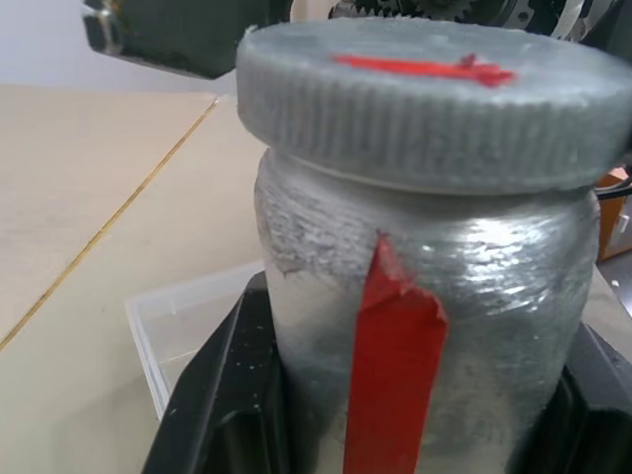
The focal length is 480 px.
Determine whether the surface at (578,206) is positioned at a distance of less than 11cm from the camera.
yes
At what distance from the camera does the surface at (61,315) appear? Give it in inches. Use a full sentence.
Along the camera's viewing axis, the surface at (61,315) is 12in out.
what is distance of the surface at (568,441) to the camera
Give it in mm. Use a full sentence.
The surface at (568,441) lies at roughly 60mm from the camera.
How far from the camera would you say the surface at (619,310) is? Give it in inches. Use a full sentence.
In this image, the depth of the surface at (619,310) is roughly 12in.
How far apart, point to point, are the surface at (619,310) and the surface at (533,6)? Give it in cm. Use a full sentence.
The real-world distance between the surface at (619,310) and the surface at (533,6) is approximately 25cm.
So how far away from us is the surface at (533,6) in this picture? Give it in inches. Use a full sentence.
The distance between the lens and the surface at (533,6) is 4in.
